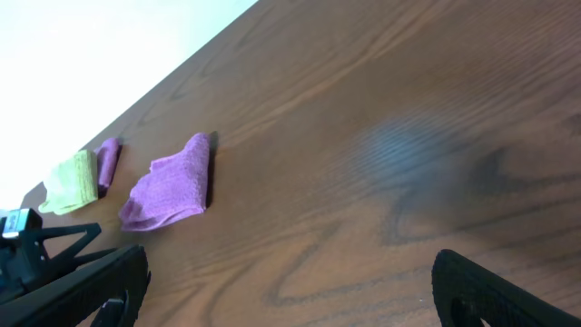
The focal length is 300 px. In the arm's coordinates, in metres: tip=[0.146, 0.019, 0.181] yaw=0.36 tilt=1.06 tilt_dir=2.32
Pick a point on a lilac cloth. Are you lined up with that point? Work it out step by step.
Lilac cloth: at (168, 192)
Spot straight below the gripper: (424, 304)
Offset right in the image ≈ -0.312 m
Offset up in the image ≈ 0.156 m
Image right, in the arm's axes = (cos(yaw), sin(yaw)) = (cos(0.36), sin(0.36)) = (0.936, 0.352)
Image up, in the arm's axes = (-sin(yaw), cos(yaw)) = (-0.352, 0.936)
Move = offset right × image right + offset up × image up = -0.312 × (0.936, 0.352) + 0.156 × (-0.352, 0.936) = (-0.347, 0.036) m
Goal = tip + move = (0.146, 0.019) + (-0.347, 0.036) = (-0.201, 0.055) m
Distance to move = √((-0.347)² + 0.036²) = 0.349 m
Lined up (within 0.02 m)? 0.349 ≥ 0.02, so no
